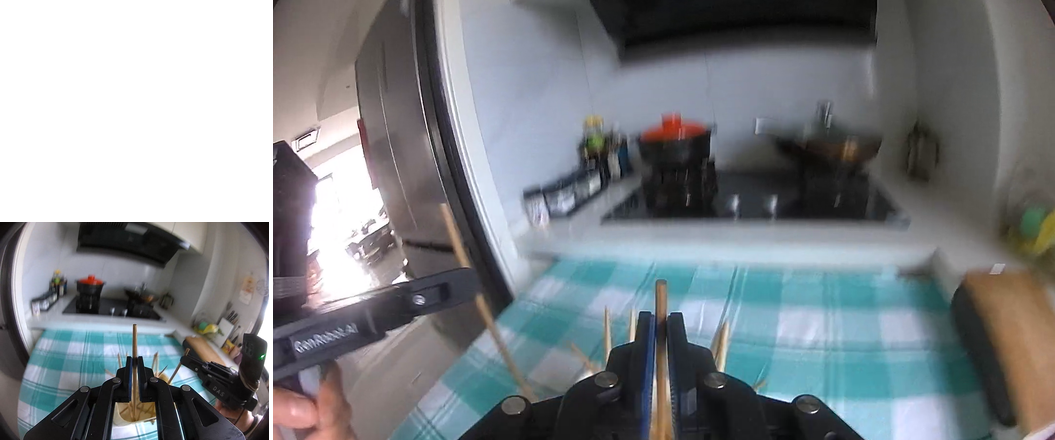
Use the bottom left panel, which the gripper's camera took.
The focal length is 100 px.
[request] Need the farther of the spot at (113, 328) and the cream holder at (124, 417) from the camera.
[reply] The spot at (113, 328).
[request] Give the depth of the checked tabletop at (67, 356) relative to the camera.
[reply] About 14.8in.
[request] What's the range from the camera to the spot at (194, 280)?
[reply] About 30.1in.
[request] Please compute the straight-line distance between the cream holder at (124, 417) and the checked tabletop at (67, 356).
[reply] About 13.1in.
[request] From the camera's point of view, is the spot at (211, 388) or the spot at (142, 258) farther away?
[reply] The spot at (142, 258).
